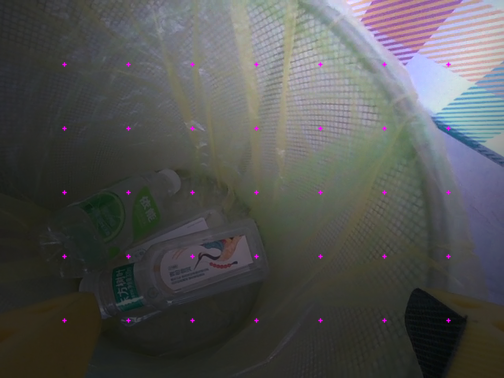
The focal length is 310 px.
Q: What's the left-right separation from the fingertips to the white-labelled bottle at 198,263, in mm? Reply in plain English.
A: Roughly 45 mm left for the white-labelled bottle at 198,263.
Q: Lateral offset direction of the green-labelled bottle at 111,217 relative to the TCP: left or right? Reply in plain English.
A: Confirmed: left.
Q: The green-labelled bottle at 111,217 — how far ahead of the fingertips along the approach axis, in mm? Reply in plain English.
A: Still 165 mm.
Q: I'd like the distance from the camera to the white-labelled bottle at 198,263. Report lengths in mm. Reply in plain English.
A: That's 261 mm.
